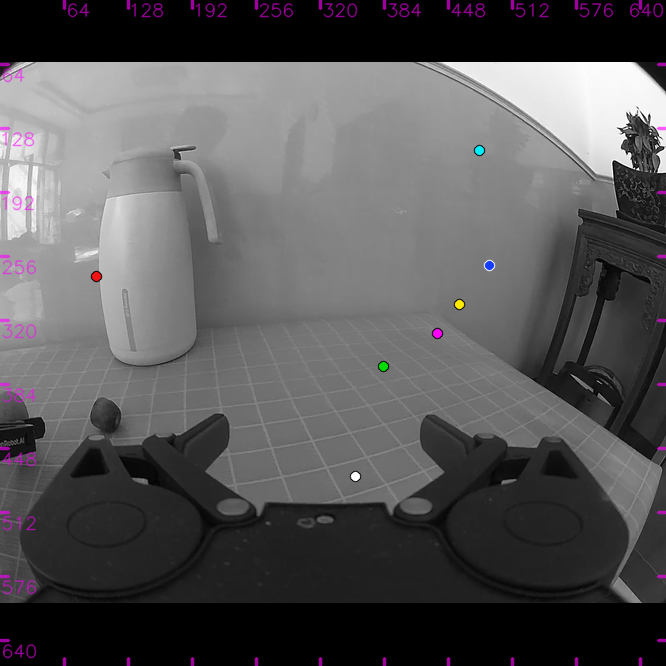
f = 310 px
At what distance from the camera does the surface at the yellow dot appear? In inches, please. 25.1 inches
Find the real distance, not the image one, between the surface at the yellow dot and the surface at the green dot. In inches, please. 13.8 inches
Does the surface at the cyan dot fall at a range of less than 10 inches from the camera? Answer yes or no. no
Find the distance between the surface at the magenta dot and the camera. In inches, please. 20.0 inches
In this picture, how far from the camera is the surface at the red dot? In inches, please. 14.5 inches
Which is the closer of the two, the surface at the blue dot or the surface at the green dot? the surface at the green dot
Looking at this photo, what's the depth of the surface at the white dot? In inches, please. 8.8 inches
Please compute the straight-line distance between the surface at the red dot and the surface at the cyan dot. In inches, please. 29.6 inches
